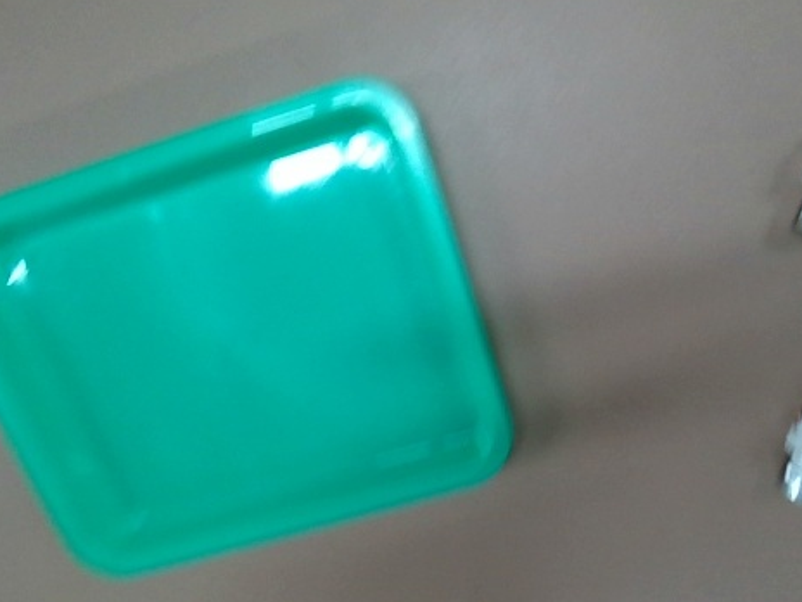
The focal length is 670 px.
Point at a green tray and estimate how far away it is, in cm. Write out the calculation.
Location: (216, 331)
Endpoints: (155, 146), (278, 535)
Span in the image = √((278 − 155)² + (535 − 146)²) = 408 px
True span ≈ 26.3 cm
Depth = focal length × true span / span in the image = 670 × 26.3 / 408 = 43.2 cm
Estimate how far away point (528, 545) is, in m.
0.506
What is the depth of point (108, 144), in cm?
42.5
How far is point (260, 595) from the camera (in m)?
0.524
